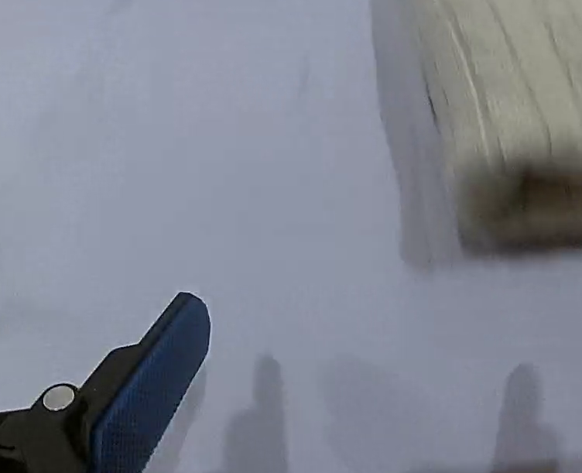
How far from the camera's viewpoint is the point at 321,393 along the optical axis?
0.495 ft

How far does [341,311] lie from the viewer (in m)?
0.164

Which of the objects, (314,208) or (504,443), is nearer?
(504,443)

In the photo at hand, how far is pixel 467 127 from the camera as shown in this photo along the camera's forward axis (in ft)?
0.411

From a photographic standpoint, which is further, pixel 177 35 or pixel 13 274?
pixel 177 35

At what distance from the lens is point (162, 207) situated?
197mm

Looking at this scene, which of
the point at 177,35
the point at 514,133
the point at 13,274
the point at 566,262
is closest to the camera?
the point at 514,133

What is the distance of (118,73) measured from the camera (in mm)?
242

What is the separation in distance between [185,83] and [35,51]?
12.7cm

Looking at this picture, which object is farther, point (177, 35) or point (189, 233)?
point (177, 35)

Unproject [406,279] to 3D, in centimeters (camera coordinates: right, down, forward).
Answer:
(4.0, 1.5, 16.5)

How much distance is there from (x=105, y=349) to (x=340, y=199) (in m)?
0.109

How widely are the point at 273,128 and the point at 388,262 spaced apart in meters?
0.081

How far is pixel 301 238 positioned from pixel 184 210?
5.1 cm

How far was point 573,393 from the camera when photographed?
133 millimetres

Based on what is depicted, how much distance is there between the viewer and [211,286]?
176 mm

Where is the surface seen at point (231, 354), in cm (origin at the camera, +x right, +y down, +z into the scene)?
(-2.2, 4.1, 16.2)

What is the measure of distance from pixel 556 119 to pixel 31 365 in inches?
8.24

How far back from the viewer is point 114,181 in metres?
0.208

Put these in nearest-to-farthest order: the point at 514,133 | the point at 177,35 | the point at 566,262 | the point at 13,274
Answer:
1. the point at 514,133
2. the point at 566,262
3. the point at 13,274
4. the point at 177,35

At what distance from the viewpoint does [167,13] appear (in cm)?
26.0

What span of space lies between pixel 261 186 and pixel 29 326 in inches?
4.61

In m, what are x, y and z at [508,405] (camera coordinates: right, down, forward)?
(0.066, 0.057, 0.137)
